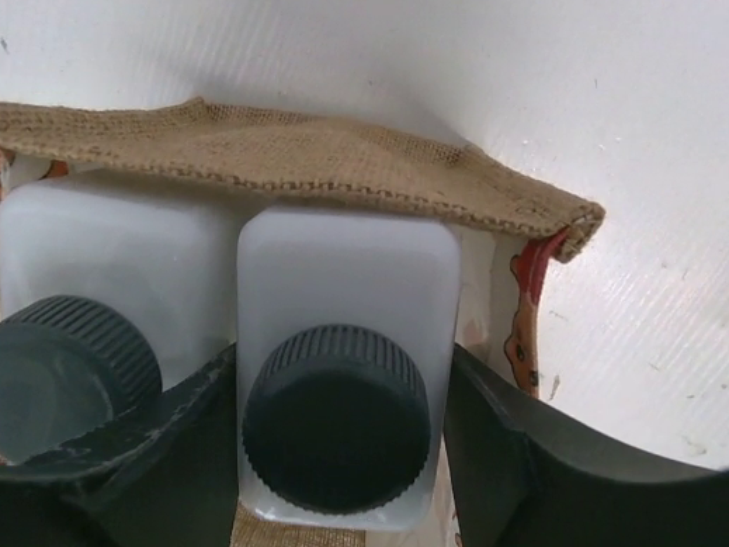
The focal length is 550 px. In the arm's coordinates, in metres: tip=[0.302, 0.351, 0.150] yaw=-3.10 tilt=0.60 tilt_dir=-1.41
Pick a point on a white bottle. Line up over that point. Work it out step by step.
White bottle: pixel (347, 295)
Spot straight below the gripper: (346, 354)
Offset right in the picture ≈ 0.003 m
Offset up in the picture ≈ 0.027 m
Picture right, in the arm's axes = (cos(yaw), sin(yaw)) = (cos(-3.10), sin(-3.10)) = (-0.999, -0.042)
Picture up, in the arm's axes = (-sin(yaw), cos(yaw)) = (0.042, -0.999)
Move = offset right × picture right + offset up × picture up = 0.003 × (-0.999, -0.042) + 0.027 × (0.042, -0.999) = (-0.002, -0.027) m
Goal = tip + move = (0.302, 0.351) + (-0.002, -0.027) = (0.300, 0.324) m
Length of the move = √((-0.002)² + (-0.027)²) = 0.027 m
Already lined up (within 0.02 m)? 0.027 ≥ 0.02, so no
